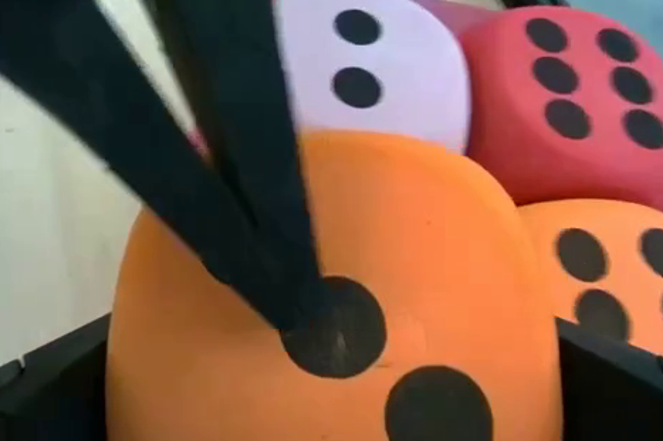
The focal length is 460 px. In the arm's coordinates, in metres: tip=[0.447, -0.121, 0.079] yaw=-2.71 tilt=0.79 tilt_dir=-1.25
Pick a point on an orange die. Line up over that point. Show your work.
Orange die: at (401, 258)
Going straight down, the gripper lands at: (329, 320)
Offset right in the picture ~ 0.005 m
Offset up in the picture ~ 0.002 m
Picture right, in the arm's axes = (cos(yaw), sin(yaw)) = (cos(-2.71), sin(-2.71)) = (-0.908, -0.418)
Picture up, in the arm's axes = (-sin(yaw), cos(yaw)) = (0.418, -0.908)
Move = offset right * picture right + offset up * picture up = 0.005 * (-0.908, -0.418) + 0.002 * (0.418, -0.908) = (-0.004, -0.004) m
Target = tip + move = (0.447, -0.121) + (-0.004, -0.004) = (0.443, -0.125) m
Distance to move = sqrt((-0.004)**2 + (-0.004)**2) = 0.006 m
Already lined up (within 0.02 m)? 0.006 < 0.02, so yes
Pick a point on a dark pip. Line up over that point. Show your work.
Dark pip: at (351, 342)
Going straight down, the gripper lands at: (329, 320)
Offset right in the picture ~ -0.003 m
Offset up in the picture ~ -0.012 m
Picture right, in the arm's axes = (cos(yaw), sin(yaw)) = (cos(-2.71), sin(-2.71)) = (-0.908, -0.418)
Picture up, in the arm's axes = (-sin(yaw), cos(yaw)) = (0.418, -0.908)
Move = offset right * picture right + offset up * picture up = -0.003 * (-0.908, -0.418) + (-0.012) * (0.418, -0.908) = (-0.002, 0.012) m
Target = tip + move = (0.447, -0.121) + (-0.002, 0.012) = (0.445, -0.109) m
Distance to move = sqrt((-0.002)**2 + 0.012**2) = 0.012 m
Already lined up (within 0.02 m)? 0.012 < 0.02, so yes
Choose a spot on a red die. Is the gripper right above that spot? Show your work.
Red die: at (578, 94)
Going straight down, the gripper lands at: (329, 320)
Offset right in the picture ~ 0.094 m
Offset up in the picture ~ 0.087 m
Picture right, in the arm's axes = (cos(yaw), sin(yaw)) = (cos(-2.71), sin(-2.71)) = (-0.908, -0.418)
Picture up, in the arm's axes = (-sin(yaw), cos(yaw)) = (0.418, -0.908)
Move = offset right * picture right + offset up * picture up = 0.094 * (-0.908, -0.418) + 0.087 * (0.418, -0.908) = (-0.049, -0.118) m
Target = tip + move = (0.447, -0.121) + (-0.049, -0.118) = (0.398, -0.239) m
Distance to move = sqrt((-0.049)**2 + (-0.118)**2) = 0.128 m
Lined up (within 0.02 m)? 0.128 >= 0.02, so no
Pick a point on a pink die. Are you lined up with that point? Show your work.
Pink die: at (365, 67)
Going straight down, the gripper lands at: (329, 320)
Offset right in the picture ~ 0.014 m
Offset up in the picture ~ 0.084 m
Picture right, in the arm's axes = (cos(yaw), sin(yaw)) = (cos(-2.71), sin(-2.71)) = (-0.908, -0.418)
Picture up, in the arm's axes = (-sin(yaw), cos(yaw)) = (0.418, -0.908)
Move = offset right * picture right + offset up * picture up = 0.014 * (-0.908, -0.418) + 0.084 * (0.418, -0.908) = (0.022, -0.082) m
Target = tip + move = (0.447, -0.121) + (0.022, -0.082) = (0.469, -0.203) m
Distance to move = sqrt(0.022**2 + (-0.082)**2) = 0.085 m
Lined up (within 0.02 m)? 0.085 >= 0.02, so no
